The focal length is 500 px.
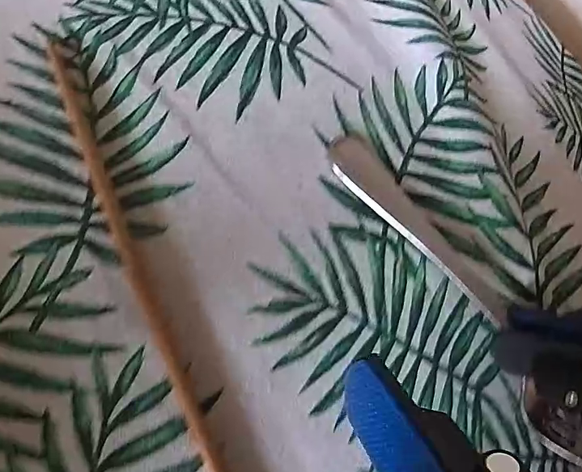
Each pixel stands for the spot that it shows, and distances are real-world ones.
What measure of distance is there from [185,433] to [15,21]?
172mm

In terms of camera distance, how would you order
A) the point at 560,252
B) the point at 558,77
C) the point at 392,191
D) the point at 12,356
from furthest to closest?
1. the point at 558,77
2. the point at 560,252
3. the point at 392,191
4. the point at 12,356

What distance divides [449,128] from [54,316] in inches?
7.17

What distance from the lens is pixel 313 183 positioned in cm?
18.1

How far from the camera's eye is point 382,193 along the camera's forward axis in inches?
7.49

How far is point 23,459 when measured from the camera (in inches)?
4.47

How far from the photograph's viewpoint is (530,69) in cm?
27.4

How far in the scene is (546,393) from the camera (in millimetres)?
154

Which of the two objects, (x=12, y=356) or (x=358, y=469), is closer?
(x=12, y=356)

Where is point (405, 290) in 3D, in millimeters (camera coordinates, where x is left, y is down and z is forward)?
(-42, 19, 177)

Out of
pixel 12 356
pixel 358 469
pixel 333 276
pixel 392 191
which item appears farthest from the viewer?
pixel 392 191

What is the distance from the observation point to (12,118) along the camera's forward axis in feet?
0.50

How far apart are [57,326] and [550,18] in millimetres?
1748

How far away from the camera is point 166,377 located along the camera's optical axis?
0.451 feet

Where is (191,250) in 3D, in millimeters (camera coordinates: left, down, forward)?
(31, 5, 155)

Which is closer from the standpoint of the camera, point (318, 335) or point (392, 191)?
point (318, 335)

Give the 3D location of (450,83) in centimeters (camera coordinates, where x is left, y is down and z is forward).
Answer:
(-8.2, -7.2, 23.1)

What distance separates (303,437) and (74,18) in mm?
181

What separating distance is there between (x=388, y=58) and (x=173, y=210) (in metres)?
0.13

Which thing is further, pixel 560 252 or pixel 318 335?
pixel 560 252

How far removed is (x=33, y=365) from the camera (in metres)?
0.12

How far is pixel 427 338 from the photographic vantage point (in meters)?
0.17

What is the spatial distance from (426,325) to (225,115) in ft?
0.35
